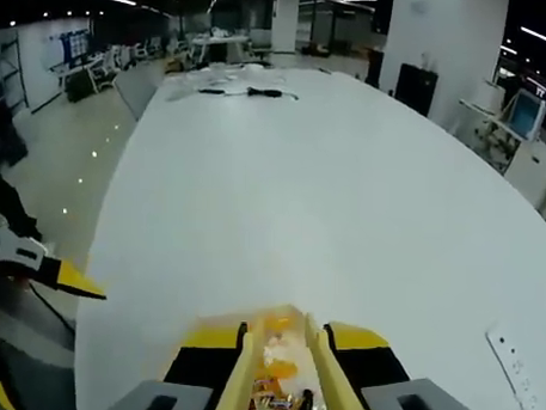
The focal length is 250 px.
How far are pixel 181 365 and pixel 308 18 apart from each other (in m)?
6.467

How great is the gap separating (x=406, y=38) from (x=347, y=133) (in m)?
2.470

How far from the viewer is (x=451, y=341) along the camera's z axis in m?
0.251

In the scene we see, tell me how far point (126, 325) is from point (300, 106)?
85.1 cm

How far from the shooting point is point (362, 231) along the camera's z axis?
414 millimetres

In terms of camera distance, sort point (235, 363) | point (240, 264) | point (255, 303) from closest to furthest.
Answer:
point (235, 363)
point (255, 303)
point (240, 264)

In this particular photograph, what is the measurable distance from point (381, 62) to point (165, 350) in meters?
3.520

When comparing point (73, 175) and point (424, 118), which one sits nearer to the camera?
point (424, 118)

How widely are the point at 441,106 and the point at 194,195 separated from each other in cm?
267.1

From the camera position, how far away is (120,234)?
38.0cm

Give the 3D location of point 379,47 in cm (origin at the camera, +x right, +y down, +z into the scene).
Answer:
(139.7, -216.2, 272.0)

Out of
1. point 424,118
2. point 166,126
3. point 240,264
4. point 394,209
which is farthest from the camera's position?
point 424,118

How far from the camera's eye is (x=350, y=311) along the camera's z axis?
0.300m

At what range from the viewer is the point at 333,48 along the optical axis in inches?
196.92

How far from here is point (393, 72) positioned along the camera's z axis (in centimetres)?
242.2

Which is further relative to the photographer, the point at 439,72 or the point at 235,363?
the point at 439,72

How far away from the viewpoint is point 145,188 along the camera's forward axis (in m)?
0.479

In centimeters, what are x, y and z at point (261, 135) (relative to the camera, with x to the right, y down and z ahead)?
(-3.4, -18.8, 67.0)

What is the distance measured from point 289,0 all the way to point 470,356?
21.097 ft

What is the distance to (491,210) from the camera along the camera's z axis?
18.86 inches

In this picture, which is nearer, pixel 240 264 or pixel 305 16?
pixel 240 264

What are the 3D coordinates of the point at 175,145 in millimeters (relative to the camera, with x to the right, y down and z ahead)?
(-259, -158, 620)

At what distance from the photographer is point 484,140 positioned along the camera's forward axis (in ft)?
6.478
